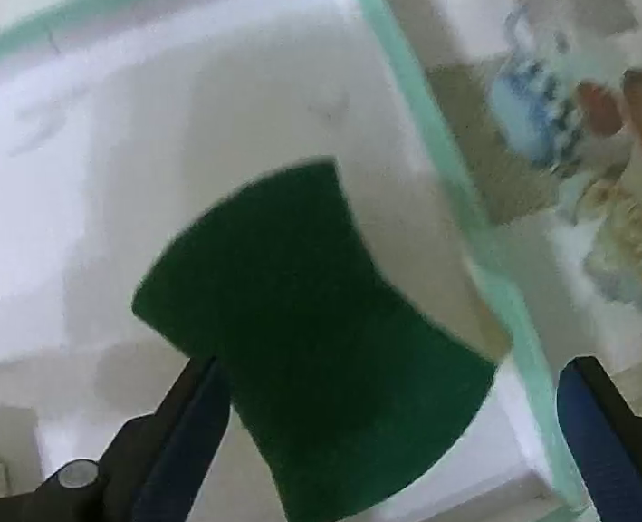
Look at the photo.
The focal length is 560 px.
Q1. ok so the surface at x=414, y=420 and the surface at x=158, y=459, which one is further away from the camera in this shot
A1. The surface at x=414, y=420.

Q2. In the actual world, the surface at x=158, y=459 is how far from the surface at x=71, y=341?
A2. 12.0cm.

Q3. How far is the surface at x=71, y=341 from me, looking through this camera?
A3. 18.3cm.

Q4. In this picture, how far from the camera is the surface at x=598, y=76?
A4. 20.3cm.

Q5. From where this photo was taken, how far away is the surface at x=262, y=192?
A5. 16.2cm.

